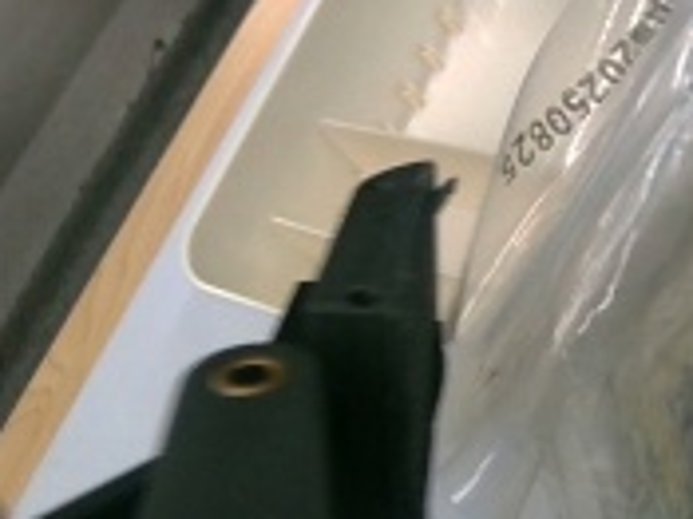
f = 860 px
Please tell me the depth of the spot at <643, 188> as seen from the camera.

approx. 12.1 cm

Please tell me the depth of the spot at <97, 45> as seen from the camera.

approx. 169.2 cm

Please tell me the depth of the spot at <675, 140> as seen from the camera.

approx. 11.9 cm

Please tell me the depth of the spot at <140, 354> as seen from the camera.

approx. 47.5 cm

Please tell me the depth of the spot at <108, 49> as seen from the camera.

approx. 167.0 cm

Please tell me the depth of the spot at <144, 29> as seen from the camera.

approx. 164.8 cm

